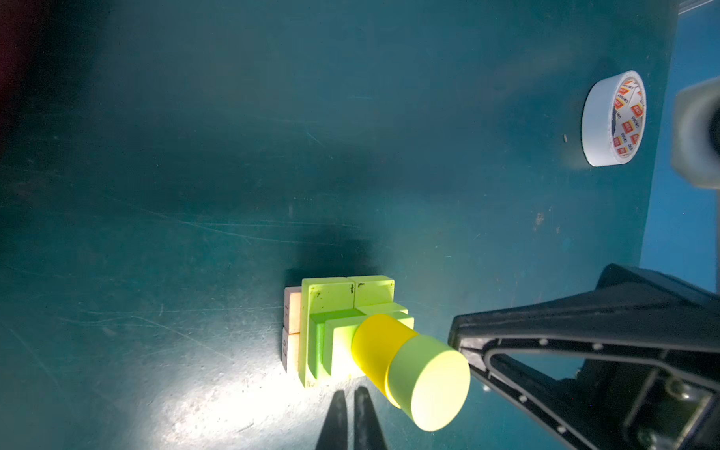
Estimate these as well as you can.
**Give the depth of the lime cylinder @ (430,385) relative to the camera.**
3.9 in from the camera.

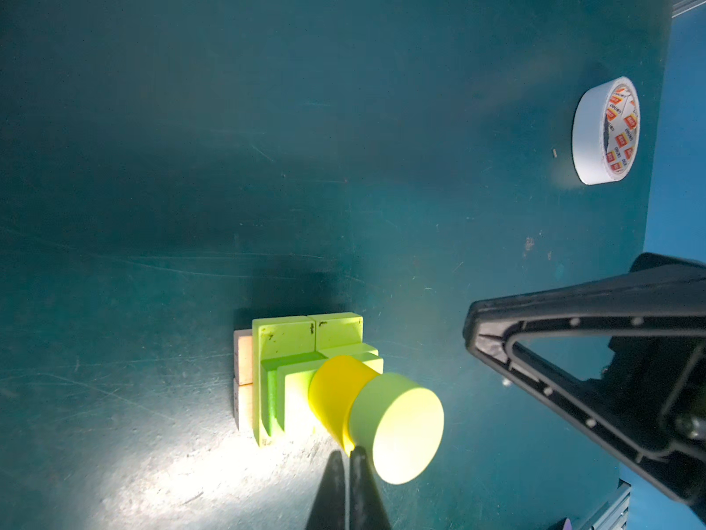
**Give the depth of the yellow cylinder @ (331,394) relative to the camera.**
4.5 in from the camera.

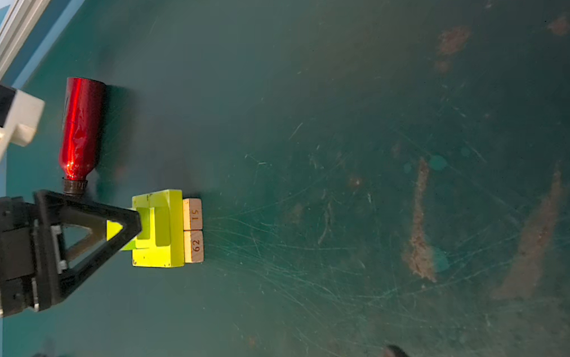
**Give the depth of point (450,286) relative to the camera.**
8.3 in from the camera.

